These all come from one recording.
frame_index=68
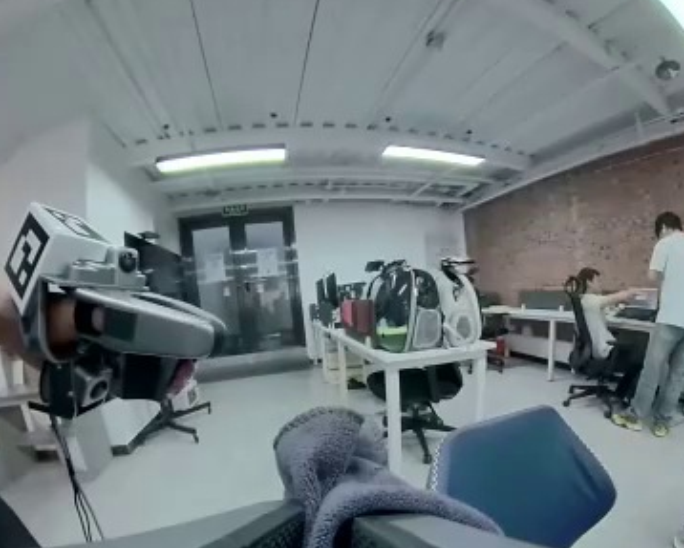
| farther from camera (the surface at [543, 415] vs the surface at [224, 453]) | the surface at [224, 453] |
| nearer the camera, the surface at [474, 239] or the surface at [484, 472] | the surface at [484, 472] |
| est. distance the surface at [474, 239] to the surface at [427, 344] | 4.61 m |
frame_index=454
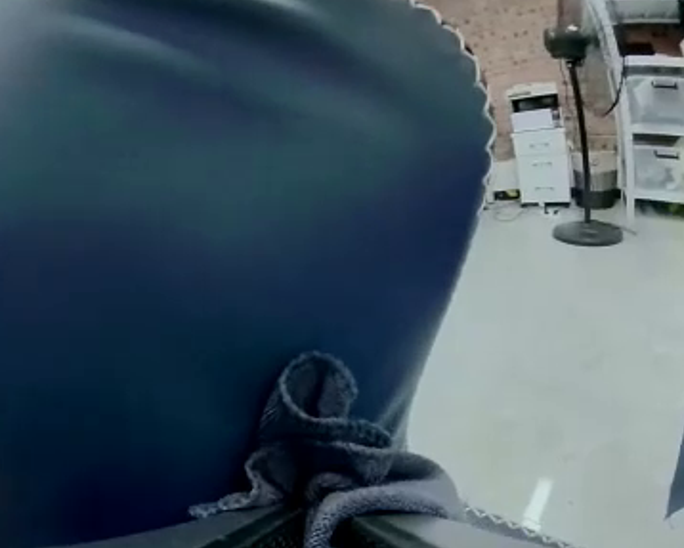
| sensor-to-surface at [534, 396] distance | 0.72 m |
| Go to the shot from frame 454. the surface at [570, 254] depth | 1.40 m |
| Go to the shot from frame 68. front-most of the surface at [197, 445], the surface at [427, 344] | the surface at [427, 344] |
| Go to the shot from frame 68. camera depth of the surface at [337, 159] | 4.05 m |
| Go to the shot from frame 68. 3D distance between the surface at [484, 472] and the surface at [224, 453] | 2.14 m |
